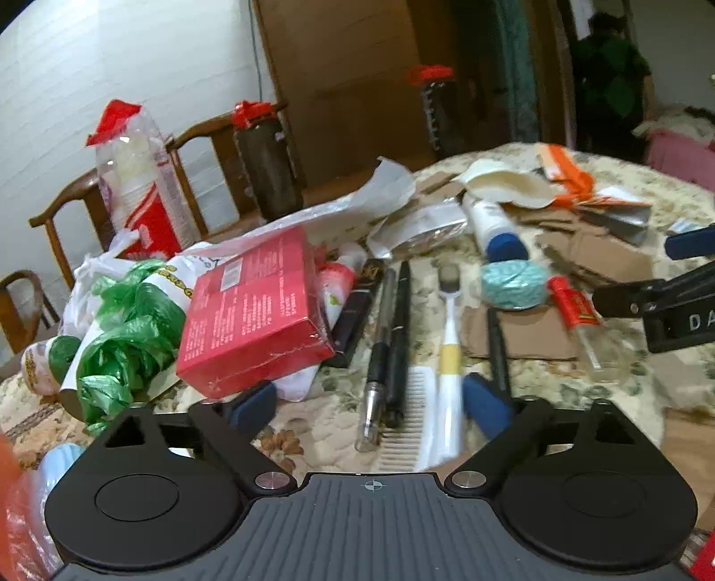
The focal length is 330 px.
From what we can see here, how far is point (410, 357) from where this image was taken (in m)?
0.187

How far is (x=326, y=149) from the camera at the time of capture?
3.889 feet

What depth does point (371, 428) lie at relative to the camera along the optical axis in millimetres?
149

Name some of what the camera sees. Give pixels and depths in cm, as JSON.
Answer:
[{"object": "comb", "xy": [409, 416], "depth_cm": 15.5}]

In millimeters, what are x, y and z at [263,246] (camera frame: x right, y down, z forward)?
(-74, -38, 218)

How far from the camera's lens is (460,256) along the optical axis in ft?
0.866

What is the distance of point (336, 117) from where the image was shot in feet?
3.385

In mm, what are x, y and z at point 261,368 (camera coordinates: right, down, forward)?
(-61, 36, 176)

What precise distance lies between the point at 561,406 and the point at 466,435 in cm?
4.9

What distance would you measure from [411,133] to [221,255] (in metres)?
0.733

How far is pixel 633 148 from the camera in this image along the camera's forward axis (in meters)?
1.288

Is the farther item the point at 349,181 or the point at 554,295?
the point at 349,181

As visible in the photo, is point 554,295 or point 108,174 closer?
point 554,295

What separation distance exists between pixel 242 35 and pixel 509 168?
1.421 meters

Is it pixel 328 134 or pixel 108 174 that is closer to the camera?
pixel 108 174

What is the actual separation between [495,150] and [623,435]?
1.933 ft

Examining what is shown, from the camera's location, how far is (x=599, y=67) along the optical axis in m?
1.277

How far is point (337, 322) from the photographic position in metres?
0.208
